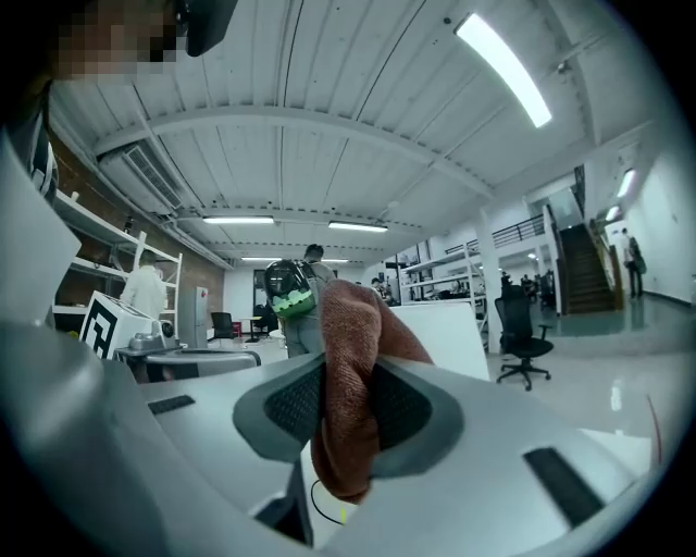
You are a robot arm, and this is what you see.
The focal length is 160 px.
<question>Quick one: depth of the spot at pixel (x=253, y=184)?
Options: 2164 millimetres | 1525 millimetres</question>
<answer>2164 millimetres</answer>
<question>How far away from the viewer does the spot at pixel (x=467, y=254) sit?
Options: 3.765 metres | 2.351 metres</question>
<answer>2.351 metres</answer>
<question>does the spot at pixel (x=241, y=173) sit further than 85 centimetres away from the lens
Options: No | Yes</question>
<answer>Yes</answer>
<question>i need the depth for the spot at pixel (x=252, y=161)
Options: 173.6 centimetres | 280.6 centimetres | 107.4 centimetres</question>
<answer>173.6 centimetres</answer>
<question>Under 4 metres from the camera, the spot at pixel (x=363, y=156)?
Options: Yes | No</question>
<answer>Yes</answer>
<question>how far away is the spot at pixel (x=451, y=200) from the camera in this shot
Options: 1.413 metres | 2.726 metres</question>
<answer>2.726 metres</answer>
